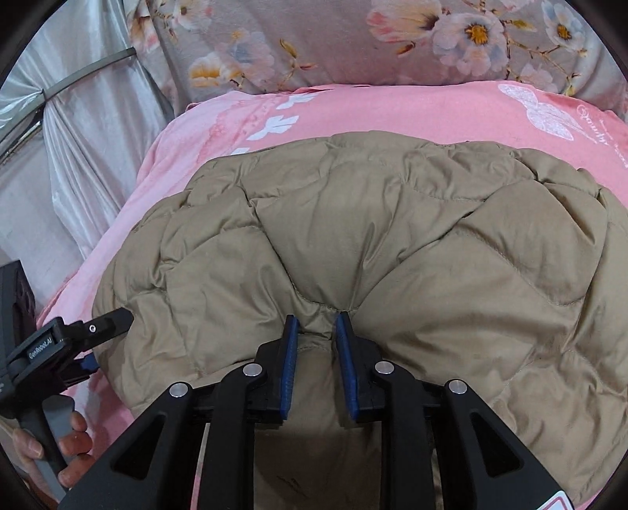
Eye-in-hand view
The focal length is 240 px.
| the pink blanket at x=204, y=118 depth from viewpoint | 0.499 meters |
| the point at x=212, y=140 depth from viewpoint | 0.478 meters |
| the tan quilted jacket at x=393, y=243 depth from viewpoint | 0.106 meters |
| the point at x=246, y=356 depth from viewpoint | 0.111 meters |
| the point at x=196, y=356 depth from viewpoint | 0.114 meters |
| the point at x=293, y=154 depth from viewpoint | 0.186 meters |
